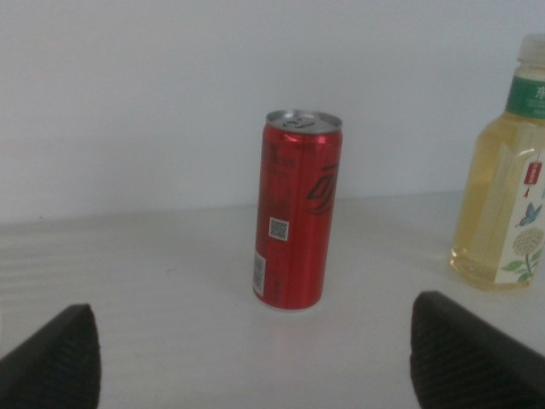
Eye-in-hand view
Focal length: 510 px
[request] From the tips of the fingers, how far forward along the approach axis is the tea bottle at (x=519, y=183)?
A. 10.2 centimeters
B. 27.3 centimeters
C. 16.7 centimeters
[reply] B. 27.3 centimeters
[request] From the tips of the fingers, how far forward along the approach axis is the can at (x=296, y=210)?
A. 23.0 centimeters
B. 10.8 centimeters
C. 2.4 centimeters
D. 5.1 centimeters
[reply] A. 23.0 centimeters
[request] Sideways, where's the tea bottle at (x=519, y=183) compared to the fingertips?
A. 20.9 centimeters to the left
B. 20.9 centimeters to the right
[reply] B. 20.9 centimeters to the right
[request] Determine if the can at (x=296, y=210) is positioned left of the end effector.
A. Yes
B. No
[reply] B. No
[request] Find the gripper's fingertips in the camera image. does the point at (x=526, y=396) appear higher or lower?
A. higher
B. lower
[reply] B. lower
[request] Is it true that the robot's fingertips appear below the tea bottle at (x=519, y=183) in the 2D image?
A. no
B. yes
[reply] B. yes
